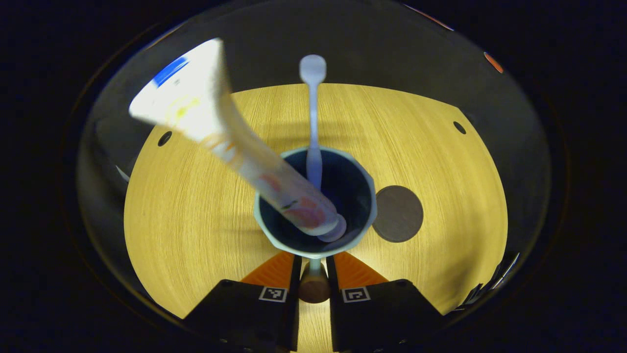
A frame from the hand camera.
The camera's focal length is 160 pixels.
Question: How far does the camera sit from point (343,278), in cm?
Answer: The z-distance from the camera to point (343,278) is 8.1 cm.

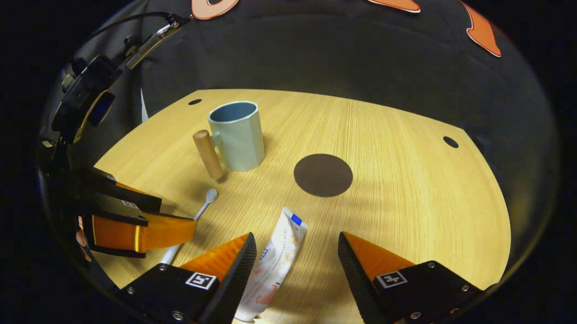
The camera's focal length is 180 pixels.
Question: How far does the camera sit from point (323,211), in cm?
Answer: The z-distance from the camera to point (323,211) is 21.6 cm.

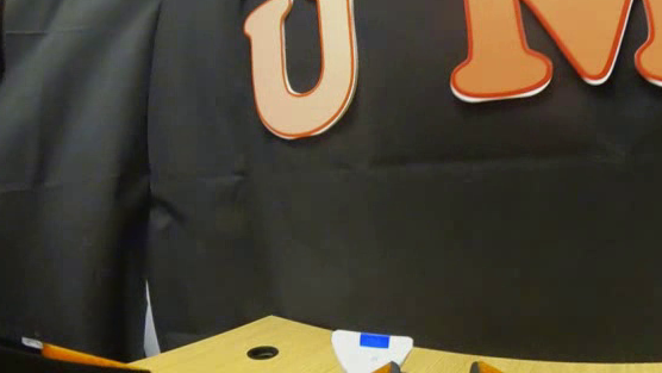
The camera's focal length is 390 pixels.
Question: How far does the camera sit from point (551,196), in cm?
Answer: The z-distance from the camera to point (551,196) is 35.7 cm.

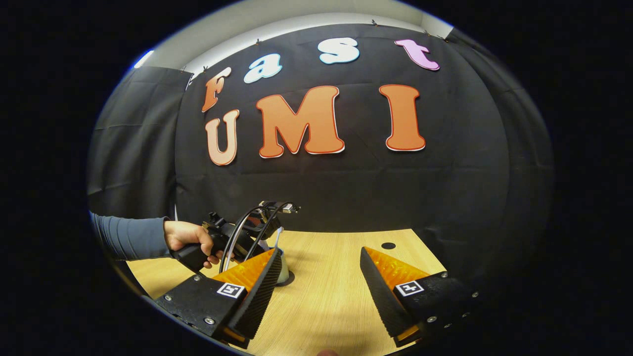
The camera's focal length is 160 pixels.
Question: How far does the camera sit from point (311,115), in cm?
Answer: The z-distance from the camera to point (311,115) is 53.6 cm.

